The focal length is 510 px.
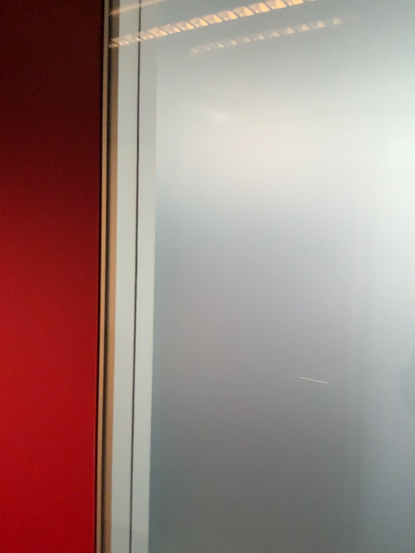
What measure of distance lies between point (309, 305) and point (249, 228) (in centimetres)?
14

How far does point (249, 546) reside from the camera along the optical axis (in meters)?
0.73

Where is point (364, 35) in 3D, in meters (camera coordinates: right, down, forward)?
(0.19, -0.30, 0.62)

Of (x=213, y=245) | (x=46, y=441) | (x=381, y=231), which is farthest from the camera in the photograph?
(x=46, y=441)

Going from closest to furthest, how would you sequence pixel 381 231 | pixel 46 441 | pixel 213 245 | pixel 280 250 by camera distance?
pixel 381 231, pixel 280 250, pixel 213 245, pixel 46 441

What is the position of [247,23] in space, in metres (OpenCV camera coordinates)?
(0.06, -0.35, 0.70)

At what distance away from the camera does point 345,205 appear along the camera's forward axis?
0.64 m

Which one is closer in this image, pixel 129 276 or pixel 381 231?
pixel 381 231

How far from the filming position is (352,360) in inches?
25.4

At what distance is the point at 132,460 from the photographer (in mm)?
798

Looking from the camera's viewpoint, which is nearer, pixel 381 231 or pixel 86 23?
pixel 381 231

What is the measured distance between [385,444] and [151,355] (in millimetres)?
370

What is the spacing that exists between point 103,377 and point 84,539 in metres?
0.25

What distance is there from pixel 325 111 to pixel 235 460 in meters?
0.50

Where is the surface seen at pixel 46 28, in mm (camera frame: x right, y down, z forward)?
(-244, -377, 772)

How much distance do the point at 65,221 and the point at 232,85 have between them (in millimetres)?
316

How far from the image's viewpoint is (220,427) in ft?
2.47

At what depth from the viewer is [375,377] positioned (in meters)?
0.63

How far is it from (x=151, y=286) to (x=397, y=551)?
49cm

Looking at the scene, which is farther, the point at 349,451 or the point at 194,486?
the point at 194,486

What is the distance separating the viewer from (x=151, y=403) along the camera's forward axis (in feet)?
2.67

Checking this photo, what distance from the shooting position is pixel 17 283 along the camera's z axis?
32.7 inches

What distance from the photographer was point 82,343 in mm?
753
